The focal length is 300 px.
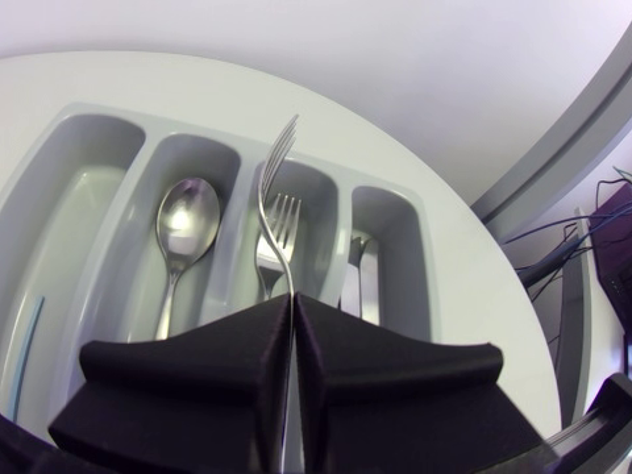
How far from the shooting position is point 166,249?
0.584 ft

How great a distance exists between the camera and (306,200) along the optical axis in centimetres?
21.4

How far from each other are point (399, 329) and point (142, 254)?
0.180 metres

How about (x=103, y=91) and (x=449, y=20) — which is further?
(x=449, y=20)

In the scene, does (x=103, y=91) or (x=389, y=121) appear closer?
(x=103, y=91)

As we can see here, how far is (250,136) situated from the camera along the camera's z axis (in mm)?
275

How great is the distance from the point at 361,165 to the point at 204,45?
272mm

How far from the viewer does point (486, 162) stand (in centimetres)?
58.9

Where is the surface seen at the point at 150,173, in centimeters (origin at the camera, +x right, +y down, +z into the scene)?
(-10.0, -3.8, 16.0)

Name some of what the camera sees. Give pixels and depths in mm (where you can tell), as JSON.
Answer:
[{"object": "spoon", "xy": [179, 225], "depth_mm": 180}, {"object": "knife", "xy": [370, 287], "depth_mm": 226}, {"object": "fork", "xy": [266, 183]}]

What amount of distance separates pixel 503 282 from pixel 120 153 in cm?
40.6

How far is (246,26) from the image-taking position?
316 millimetres

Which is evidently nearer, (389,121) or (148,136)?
(148,136)

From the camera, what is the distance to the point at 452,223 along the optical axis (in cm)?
32.1

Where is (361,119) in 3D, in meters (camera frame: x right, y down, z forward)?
(0.060, -0.151, 0.363)

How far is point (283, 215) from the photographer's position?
21.6 cm

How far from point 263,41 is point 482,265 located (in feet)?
1.301

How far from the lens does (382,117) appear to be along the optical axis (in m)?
0.478
